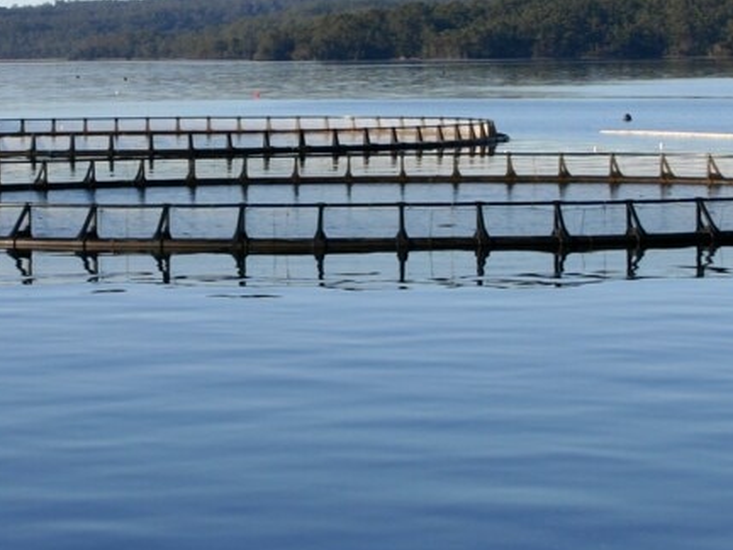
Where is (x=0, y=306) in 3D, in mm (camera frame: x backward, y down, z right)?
(-49059, 772, -8903)

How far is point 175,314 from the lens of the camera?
47.3 meters

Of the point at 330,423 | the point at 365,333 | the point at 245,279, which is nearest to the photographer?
the point at 330,423

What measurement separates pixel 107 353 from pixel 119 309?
23.7 feet

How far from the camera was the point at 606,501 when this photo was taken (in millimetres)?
27406

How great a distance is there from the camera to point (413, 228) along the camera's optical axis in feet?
212

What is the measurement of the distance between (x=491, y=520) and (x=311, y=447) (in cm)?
551

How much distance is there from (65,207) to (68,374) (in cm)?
2187

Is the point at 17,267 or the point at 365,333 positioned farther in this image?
the point at 17,267

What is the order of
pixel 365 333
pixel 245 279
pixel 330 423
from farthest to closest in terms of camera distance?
1. pixel 245 279
2. pixel 365 333
3. pixel 330 423

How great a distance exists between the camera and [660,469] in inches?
1160

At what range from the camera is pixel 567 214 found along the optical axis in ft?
223

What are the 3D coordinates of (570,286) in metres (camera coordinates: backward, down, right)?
(-52.66, 0.27, 5.25)

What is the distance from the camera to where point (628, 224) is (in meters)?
60.0

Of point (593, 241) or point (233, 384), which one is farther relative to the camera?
point (593, 241)

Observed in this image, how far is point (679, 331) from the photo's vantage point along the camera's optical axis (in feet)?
145

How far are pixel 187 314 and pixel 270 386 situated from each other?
1065 centimetres

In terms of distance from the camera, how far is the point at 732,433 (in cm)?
3216

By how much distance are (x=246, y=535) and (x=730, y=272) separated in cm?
3244

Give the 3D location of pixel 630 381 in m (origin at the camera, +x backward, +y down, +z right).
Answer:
(-37.50, 1.92, 4.80)

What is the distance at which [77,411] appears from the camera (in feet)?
112

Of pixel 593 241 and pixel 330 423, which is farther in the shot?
pixel 593 241

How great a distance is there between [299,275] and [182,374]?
16.9m
